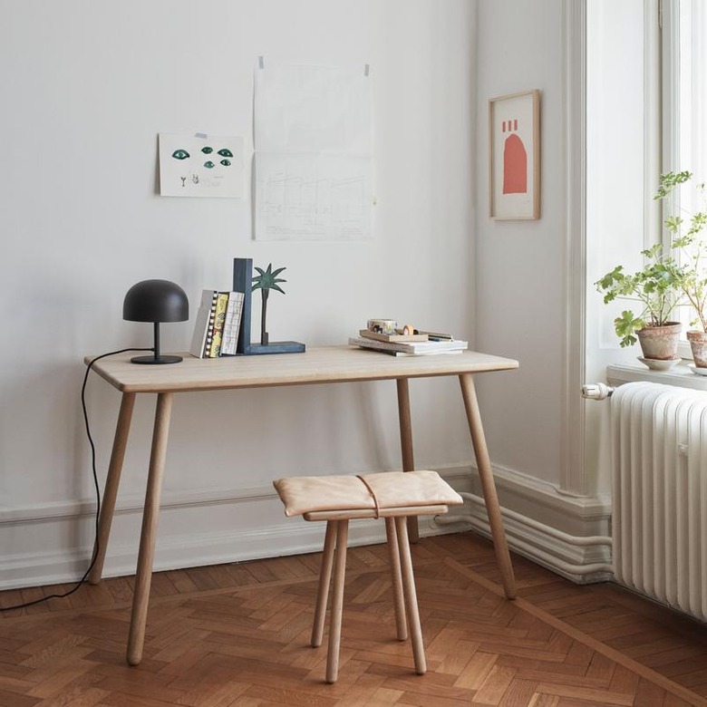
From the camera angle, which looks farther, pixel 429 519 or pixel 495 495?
pixel 429 519

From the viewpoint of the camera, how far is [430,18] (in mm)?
3578

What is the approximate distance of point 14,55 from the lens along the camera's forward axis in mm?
3012

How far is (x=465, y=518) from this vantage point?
12.3ft

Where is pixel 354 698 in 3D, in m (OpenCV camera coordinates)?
(0.00, 0.85, 2.36)

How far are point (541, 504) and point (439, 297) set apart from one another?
34.5 inches

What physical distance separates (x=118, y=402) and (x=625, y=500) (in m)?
1.67

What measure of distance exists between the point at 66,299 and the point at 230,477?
2.75 ft

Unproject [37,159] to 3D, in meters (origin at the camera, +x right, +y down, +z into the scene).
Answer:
(-1.01, -0.62, 3.06)

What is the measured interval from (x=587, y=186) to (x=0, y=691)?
2.28 m

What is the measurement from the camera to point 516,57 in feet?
11.3

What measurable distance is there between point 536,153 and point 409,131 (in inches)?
20.0

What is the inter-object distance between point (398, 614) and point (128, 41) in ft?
6.60

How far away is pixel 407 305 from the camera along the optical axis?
363cm

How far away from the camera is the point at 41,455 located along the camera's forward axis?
3150mm

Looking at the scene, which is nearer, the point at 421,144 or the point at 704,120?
the point at 704,120

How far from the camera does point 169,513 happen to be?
3318mm

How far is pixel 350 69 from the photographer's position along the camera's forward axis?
11.3 feet

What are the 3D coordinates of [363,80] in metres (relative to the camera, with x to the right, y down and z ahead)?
(0.04, -0.99, 3.48)

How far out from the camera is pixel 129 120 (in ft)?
10.4
